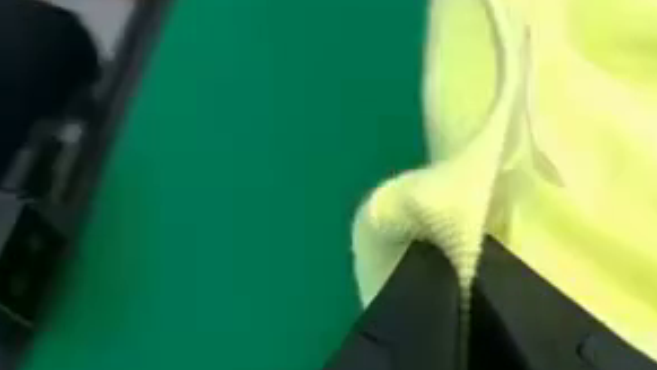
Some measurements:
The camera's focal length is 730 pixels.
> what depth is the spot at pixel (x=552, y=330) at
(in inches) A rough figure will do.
3
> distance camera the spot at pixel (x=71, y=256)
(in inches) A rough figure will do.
13
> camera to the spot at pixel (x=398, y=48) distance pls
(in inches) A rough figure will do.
15
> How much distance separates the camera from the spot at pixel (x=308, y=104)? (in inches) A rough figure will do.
15
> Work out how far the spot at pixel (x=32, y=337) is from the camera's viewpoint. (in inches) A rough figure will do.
13
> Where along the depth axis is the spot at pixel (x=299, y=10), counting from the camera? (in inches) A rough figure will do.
16
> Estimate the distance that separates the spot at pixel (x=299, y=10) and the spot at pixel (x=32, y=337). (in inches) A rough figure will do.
8
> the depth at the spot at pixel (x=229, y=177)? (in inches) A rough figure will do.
14
